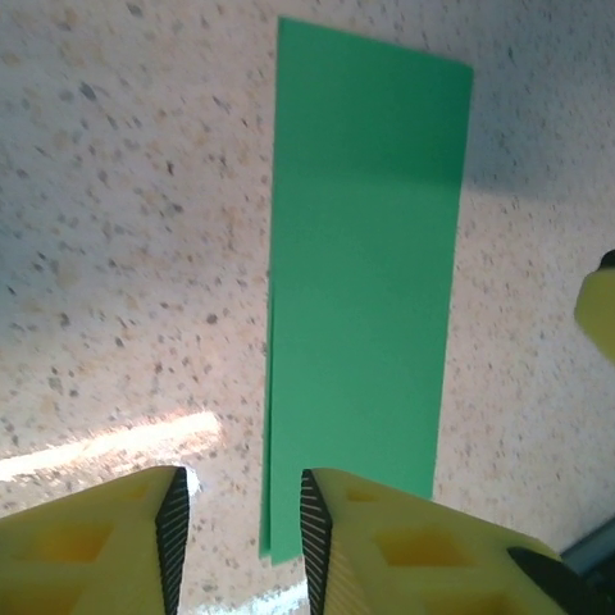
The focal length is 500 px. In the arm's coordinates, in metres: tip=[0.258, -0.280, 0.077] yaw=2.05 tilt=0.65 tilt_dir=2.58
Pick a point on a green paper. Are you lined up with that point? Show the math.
Green paper: pixel (370, 112)
Where the gripper would land if lowered straight down: (122, 390)
Offset right in the image: about 0.097 m
Offset up in the image: about 0.089 m
Image right, in the arm's axes = (cos(yaw), sin(yaw)) = (cos(2.05), sin(2.05)) = (-0.461, 0.887)
Image up, in the arm's axes = (-sin(yaw), cos(yaw)) = (-0.887, -0.461)
Move = offset right * image right + offset up * image up = 0.097 * (-0.461, 0.887) + 0.089 * (-0.887, -0.461) = (-0.124, 0.045) m
New position = tip + move = (0.258, -0.280) + (-0.124, 0.045) = (0.134, -0.235) m
Distance to move = sqrt((-0.124)^2 + 0.045^2) = 0.132 m
Lined up (within 0.02 m)? 0.132 >= 0.02, so no
